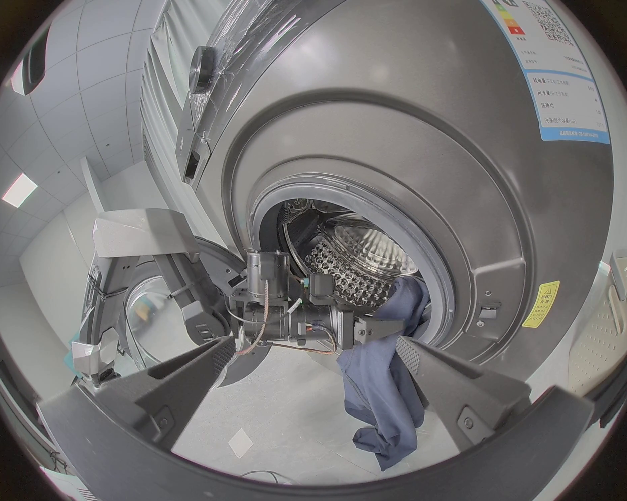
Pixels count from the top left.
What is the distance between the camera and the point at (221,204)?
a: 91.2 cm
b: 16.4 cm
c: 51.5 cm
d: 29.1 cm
d: 29.1 cm
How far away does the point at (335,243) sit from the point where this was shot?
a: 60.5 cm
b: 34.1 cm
a: 60.5 cm
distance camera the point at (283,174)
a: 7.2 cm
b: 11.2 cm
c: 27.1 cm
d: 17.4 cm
d: 17.4 cm
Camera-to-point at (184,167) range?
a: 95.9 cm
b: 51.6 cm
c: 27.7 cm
c: 27.7 cm
